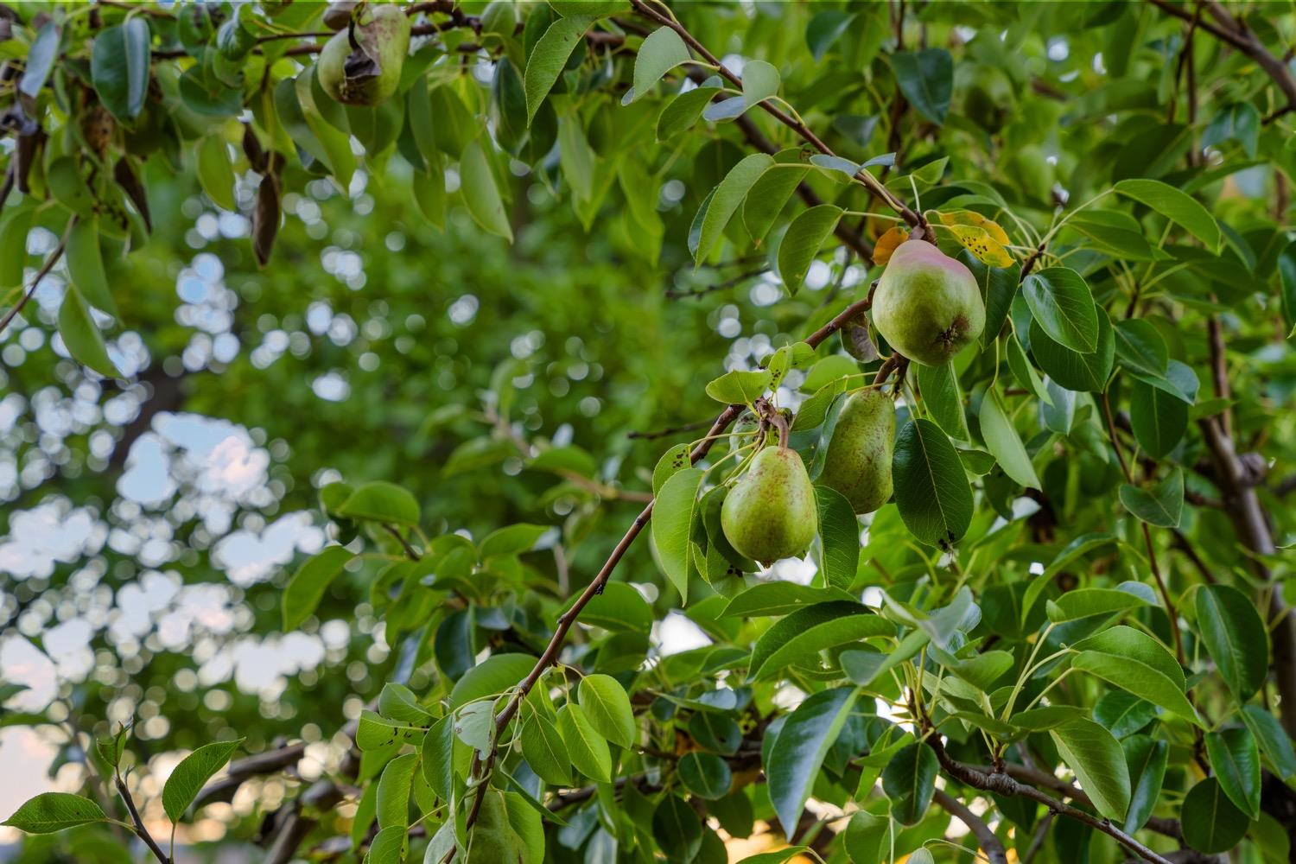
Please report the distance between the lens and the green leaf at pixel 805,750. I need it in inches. 30.3in
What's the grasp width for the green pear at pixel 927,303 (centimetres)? 5.8cm
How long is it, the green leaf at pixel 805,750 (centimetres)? 7.5cm
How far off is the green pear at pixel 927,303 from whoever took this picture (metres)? 0.764m
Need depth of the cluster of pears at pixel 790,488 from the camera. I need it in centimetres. 75.5cm
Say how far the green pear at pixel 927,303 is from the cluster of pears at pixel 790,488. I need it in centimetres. 12.0cm
